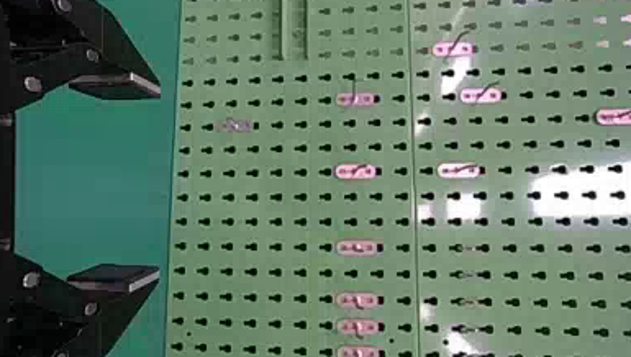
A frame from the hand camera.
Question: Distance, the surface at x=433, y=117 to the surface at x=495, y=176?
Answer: about 7in

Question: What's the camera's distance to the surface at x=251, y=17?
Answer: about 33in

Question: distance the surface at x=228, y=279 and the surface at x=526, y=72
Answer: about 31in

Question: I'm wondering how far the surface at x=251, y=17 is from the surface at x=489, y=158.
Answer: about 25in

